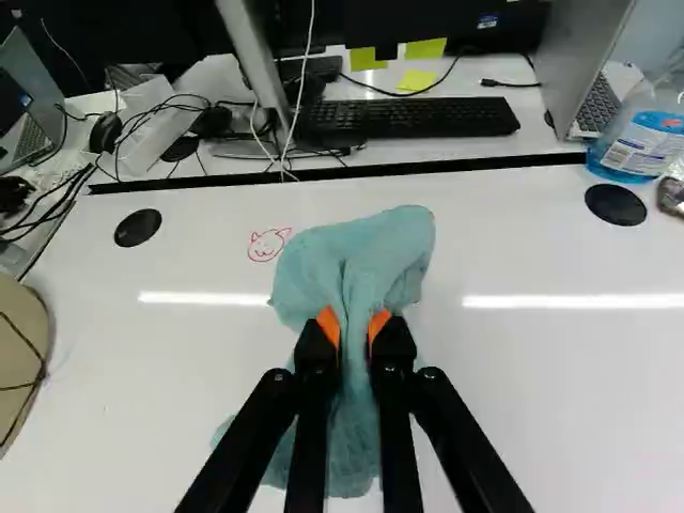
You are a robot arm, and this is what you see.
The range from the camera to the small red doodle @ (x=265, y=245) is 17 inches.
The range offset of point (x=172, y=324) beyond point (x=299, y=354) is 10 inches.
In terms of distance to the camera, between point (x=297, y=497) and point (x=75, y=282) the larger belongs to point (x=75, y=282).
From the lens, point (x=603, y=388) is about 11 inches away.
